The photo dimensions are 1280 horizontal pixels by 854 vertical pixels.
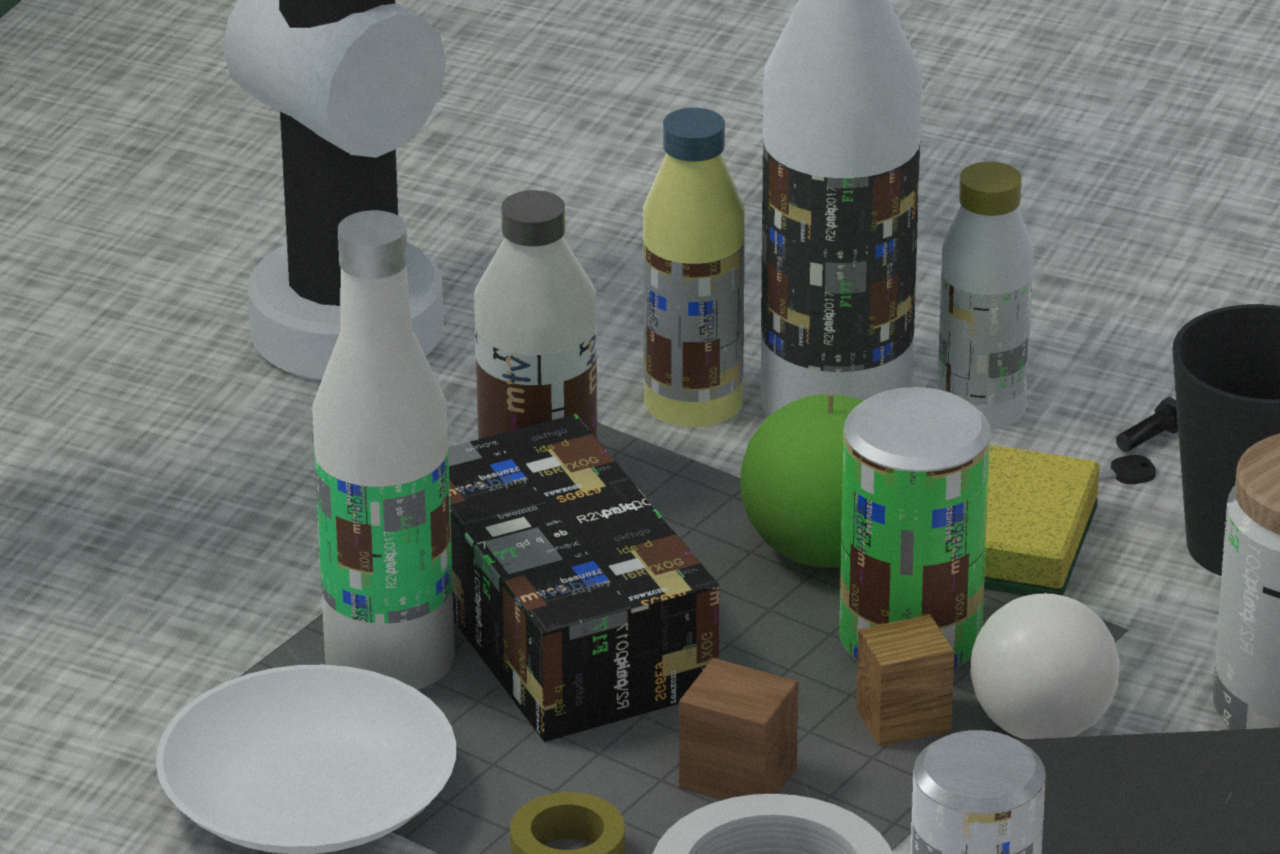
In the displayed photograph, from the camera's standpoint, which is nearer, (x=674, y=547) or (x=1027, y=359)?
(x=674, y=547)

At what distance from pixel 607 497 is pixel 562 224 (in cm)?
13.2

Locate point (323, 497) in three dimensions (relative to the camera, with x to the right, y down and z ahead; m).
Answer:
(-0.142, 0.032, 2.156)

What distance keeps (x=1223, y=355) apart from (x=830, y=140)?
0.213m

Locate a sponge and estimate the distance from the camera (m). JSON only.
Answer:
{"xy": [1036, 519], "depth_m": 2.267}

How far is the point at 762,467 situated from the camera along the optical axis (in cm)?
224.8

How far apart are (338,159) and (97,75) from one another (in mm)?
361

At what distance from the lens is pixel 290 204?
2399 millimetres

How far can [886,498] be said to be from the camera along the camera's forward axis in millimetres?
2151

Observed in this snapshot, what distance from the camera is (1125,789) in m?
2.072

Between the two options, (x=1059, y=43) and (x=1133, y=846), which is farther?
(x=1059, y=43)

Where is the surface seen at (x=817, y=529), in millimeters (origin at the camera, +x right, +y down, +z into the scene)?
(83, 48, 2239)

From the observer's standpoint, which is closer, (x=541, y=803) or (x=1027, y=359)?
(x=541, y=803)

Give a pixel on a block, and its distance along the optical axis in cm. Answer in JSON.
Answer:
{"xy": [737, 732], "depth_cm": 210.6}

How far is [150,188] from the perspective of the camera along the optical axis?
101.69 inches

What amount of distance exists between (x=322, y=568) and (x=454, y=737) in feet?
0.366

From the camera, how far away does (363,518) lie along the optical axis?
214.6 centimetres

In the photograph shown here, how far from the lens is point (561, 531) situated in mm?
2199

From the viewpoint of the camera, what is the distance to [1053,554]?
224.4 cm
